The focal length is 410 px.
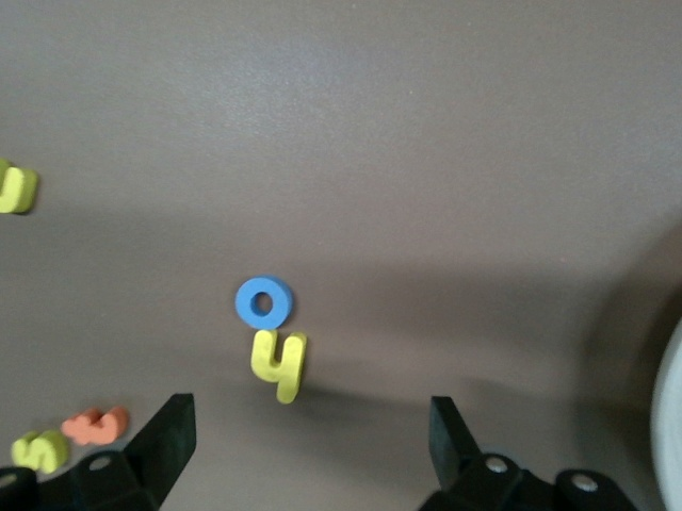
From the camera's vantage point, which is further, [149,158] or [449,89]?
[149,158]

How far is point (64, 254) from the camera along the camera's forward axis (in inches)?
8.14

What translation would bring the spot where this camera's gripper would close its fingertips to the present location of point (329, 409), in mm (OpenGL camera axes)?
(4, -15, -37)

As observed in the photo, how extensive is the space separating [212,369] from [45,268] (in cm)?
10.1

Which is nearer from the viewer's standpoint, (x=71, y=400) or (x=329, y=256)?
(x=329, y=256)

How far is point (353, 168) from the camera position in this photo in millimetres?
184

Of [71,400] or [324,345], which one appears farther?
[71,400]

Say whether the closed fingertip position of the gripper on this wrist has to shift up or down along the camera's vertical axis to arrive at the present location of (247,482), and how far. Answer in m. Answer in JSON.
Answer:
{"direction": "down", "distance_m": 0.057}

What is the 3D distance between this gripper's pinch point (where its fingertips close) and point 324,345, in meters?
0.037

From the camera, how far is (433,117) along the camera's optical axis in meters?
0.177

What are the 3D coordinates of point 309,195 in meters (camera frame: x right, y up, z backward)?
(-0.016, 0.028, -0.188)

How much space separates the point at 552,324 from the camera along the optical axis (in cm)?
18.1

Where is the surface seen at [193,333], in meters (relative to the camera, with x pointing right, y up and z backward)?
(-0.075, -0.038, -0.204)

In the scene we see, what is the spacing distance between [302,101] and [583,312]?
155 millimetres

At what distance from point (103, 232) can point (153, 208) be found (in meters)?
0.030

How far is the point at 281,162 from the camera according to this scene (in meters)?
0.187

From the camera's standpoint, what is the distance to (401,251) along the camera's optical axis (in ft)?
0.611

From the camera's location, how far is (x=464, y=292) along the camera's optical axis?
0.185 metres

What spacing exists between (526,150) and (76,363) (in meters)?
0.244

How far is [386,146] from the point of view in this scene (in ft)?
0.593

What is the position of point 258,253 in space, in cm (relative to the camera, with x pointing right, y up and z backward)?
(-4.0, 0.2, -19.4)

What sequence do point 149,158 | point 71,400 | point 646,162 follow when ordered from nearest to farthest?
point 646,162 → point 149,158 → point 71,400

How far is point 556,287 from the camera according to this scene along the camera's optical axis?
179mm

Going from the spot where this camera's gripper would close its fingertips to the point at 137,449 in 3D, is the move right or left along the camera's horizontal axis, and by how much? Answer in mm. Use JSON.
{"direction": "left", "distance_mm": 47}

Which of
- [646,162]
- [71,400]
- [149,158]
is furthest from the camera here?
[71,400]

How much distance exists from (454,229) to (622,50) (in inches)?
3.81

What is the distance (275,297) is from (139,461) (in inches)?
3.51
